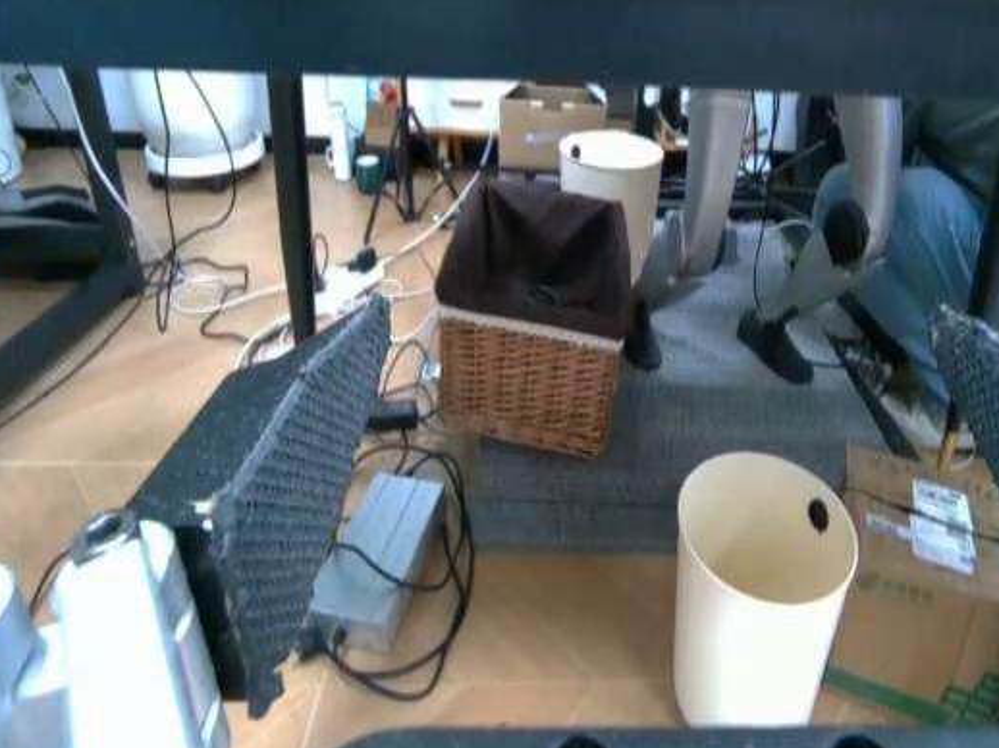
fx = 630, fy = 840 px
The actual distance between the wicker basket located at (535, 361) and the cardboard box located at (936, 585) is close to 63.2 cm.
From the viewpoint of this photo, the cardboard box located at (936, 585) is 81.7 cm away.
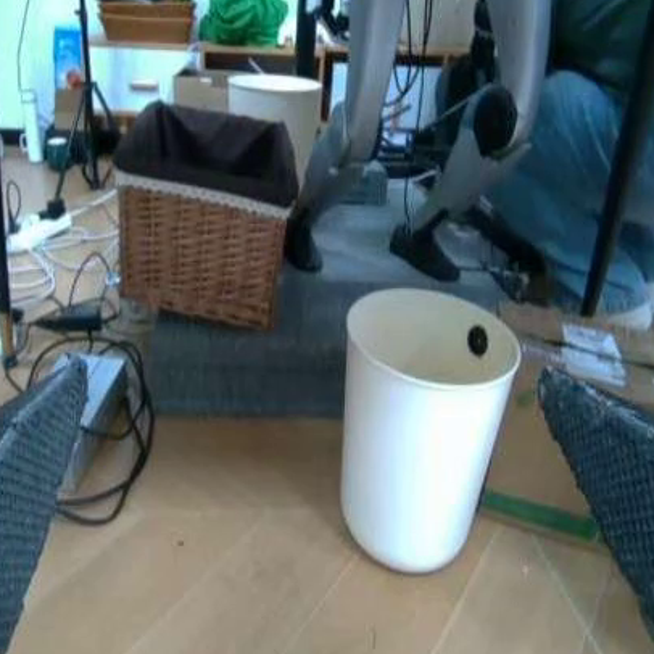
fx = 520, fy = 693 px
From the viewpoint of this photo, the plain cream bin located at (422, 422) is 63.3 cm away.
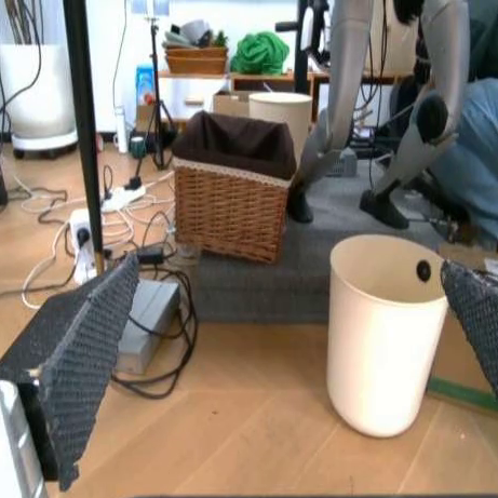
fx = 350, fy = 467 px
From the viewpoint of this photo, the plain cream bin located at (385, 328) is 59.4 cm away.
